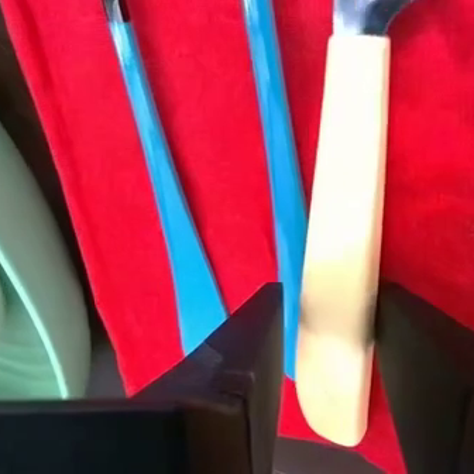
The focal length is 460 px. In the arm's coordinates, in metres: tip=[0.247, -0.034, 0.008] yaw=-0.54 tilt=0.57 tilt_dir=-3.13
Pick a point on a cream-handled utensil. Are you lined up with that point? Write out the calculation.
Cream-handled utensil: pixel (340, 220)
Spot straight below the gripper: (326, 299)
Error right in the picture ~ 0.001 m
Error up in the picture ~ 0.022 m
Picture right, in the arm's axes = (cos(yaw), sin(yaw)) = (cos(-0.54), sin(-0.54)) = (0.858, -0.514)
Picture up, in the arm's axes = (-sin(yaw), cos(yaw)) = (0.514, 0.858)
Move = error right * picture right + error up * picture up = 0.001 * (0.858, -0.514) + 0.022 * (0.514, 0.858) = (0.012, 0.018) m
Target = tip + move = (0.247, -0.034) + (0.012, 0.018) = (0.259, -0.016) m
Distance to move = sqrt(0.012**2 + 0.018**2) = 0.022 m
Lined up (within 0.02 m)? 0.022 >= 0.02, so no
